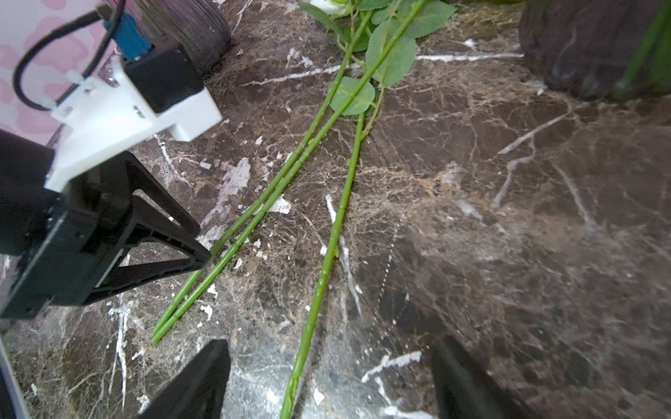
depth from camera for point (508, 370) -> Seen from the camera, point (508, 370) lies at a depth of 0.148 m.
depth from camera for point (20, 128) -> Seen from the camera, point (20, 128) lies at a depth of 0.476 m.
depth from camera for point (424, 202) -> Seen from the camera, point (424, 202) lies at a depth of 0.192 m.
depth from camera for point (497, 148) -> Seen from the camera, point (497, 148) lies at a depth of 0.186 m.
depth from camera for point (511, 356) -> Seen from the camera, point (511, 356) lies at a depth of 0.149 m.
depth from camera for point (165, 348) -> Seen from the camera, point (165, 348) lies at a depth of 0.230 m.
